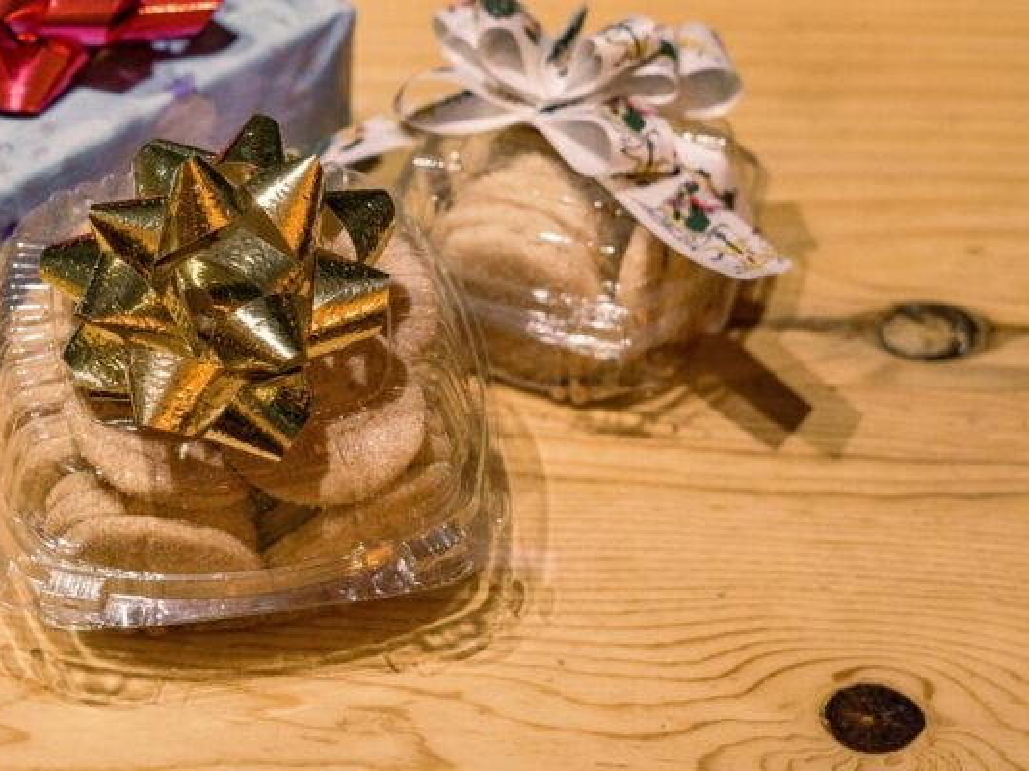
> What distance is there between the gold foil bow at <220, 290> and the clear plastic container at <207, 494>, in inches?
Straight line: 2.0 in.
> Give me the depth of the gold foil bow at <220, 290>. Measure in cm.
It's about 65.2 cm away.
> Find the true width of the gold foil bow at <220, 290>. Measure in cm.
Close to 8.8 cm.
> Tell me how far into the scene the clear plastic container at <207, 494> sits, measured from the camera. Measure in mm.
Roughly 664 mm.
